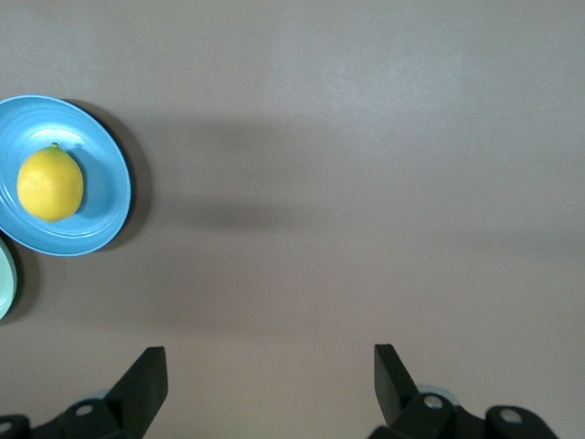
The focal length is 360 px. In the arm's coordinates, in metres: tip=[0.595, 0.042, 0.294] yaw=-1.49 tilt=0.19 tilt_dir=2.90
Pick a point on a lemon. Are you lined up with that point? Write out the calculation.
Lemon: at (49, 185)
Where the gripper would land: (297, 200)
Offset right in the image ≈ -0.272 m
Offset up in the image ≈ 0.032 m
Image right, in the arm's axes = (cos(yaw), sin(yaw)) = (cos(-1.49), sin(-1.49)) = (0.081, -0.997)
Image up, in the arm's axes = (-sin(yaw), cos(yaw)) = (0.997, 0.081)
Move = offset right × image right + offset up × image up = -0.272 × (0.081, -0.997) + 0.032 × (0.997, 0.081) = (0.010, 0.274) m
Target = tip + move = (0.595, 0.042) + (0.010, 0.274) = (0.605, 0.316) m
Length of the move = √(0.010² + 0.274²) = 0.274 m
Lined up (within 0.02 m)? 0.274 ≥ 0.02, so no
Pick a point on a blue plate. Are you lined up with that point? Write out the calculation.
Blue plate: at (33, 121)
Where the gripper would land: (297, 200)
Offset right in the image ≈ -0.315 m
Offset up in the image ≈ 0.101 m
Image right, in the arm's axes = (cos(yaw), sin(yaw)) = (cos(-1.49), sin(-1.49)) = (0.081, -0.997)
Image up, in the arm's axes = (-sin(yaw), cos(yaw)) = (0.997, 0.081)
Move = offset right × image right + offset up × image up = -0.315 × (0.081, -0.997) + 0.101 × (0.997, 0.081) = (0.075, 0.322) m
Target = tip + move = (0.595, 0.042) + (0.075, 0.322) = (0.670, 0.364) m
Length of the move = √(0.075² + 0.322²) = 0.331 m
Lined up (within 0.02 m)? 0.331 ≥ 0.02, so no
